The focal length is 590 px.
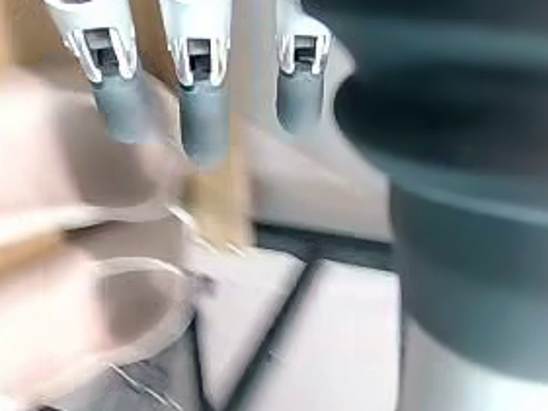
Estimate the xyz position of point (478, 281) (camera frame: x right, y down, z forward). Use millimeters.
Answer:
(20, 8, 58)

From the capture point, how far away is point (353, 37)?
6.2 centimetres

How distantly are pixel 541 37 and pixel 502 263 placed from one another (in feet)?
0.068

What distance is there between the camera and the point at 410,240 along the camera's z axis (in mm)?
63

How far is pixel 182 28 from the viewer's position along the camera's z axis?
0.467 ft

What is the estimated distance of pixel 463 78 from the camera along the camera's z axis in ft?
0.183

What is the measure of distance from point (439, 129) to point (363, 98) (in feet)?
0.035

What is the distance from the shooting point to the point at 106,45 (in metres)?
0.145

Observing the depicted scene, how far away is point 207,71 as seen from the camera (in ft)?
0.540

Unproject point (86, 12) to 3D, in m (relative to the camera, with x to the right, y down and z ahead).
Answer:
(-0.040, -0.041, 0.123)

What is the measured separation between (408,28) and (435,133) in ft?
0.033

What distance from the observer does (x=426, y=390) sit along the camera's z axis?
0.225ft

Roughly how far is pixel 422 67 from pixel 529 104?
1.0cm

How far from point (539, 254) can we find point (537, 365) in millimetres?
14

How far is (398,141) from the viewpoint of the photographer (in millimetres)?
58

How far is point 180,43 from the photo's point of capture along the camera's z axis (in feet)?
0.489

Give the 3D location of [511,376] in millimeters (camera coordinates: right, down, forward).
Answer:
(25, 18, 62)
